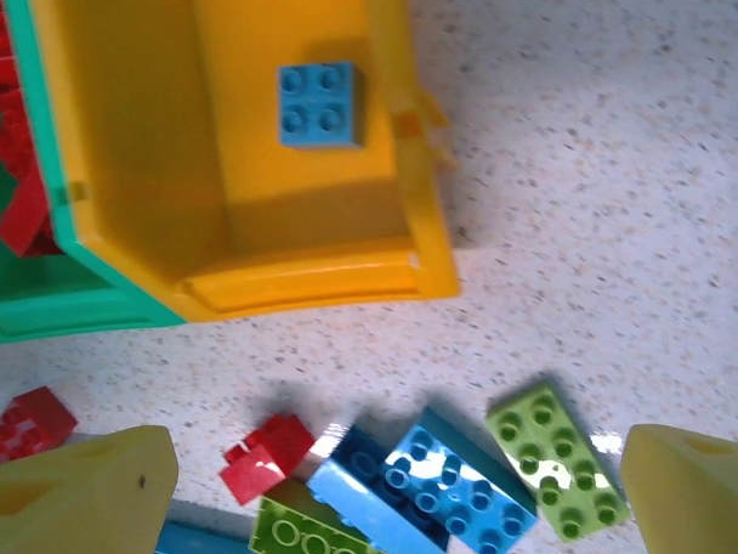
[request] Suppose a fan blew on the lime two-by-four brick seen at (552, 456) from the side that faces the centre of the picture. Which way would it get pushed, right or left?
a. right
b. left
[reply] a
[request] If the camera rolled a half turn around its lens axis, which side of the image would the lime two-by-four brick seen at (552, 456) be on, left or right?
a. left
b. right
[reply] a
